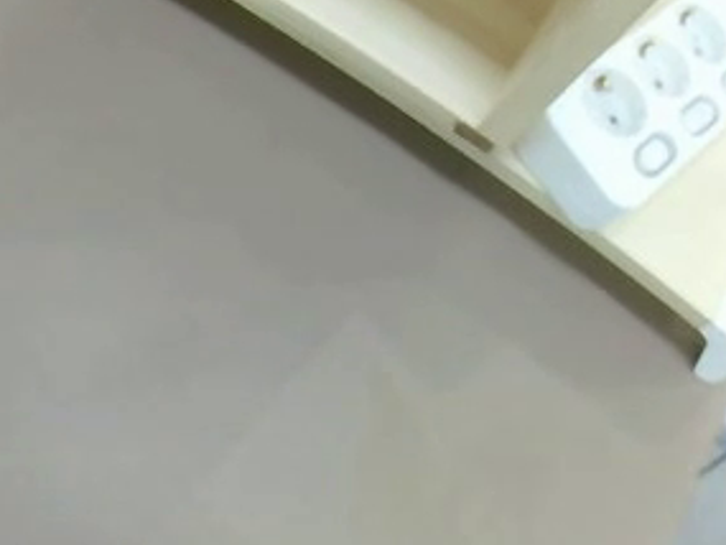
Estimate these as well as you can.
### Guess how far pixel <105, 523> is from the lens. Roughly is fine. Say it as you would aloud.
Forty-three centimetres.

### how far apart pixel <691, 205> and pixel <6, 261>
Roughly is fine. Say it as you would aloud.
Thirty-seven centimetres.

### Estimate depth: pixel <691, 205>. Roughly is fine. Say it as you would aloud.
Forty-nine centimetres.

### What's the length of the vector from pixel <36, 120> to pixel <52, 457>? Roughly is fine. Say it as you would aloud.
Eighteen centimetres.

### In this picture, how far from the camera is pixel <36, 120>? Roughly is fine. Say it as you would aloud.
Forty-seven centimetres.

